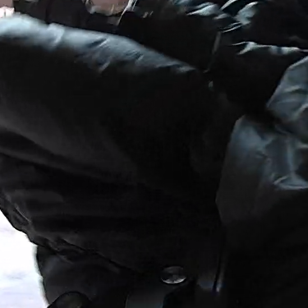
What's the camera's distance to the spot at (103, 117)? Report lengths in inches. 4.1 in
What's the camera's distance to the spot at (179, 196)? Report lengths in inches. 4.3 in
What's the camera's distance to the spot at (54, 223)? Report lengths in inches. 4.9 in
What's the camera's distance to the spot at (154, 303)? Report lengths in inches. 3.1 in
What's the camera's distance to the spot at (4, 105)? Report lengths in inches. 4.4 in
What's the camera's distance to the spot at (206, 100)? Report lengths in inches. 4.0 in
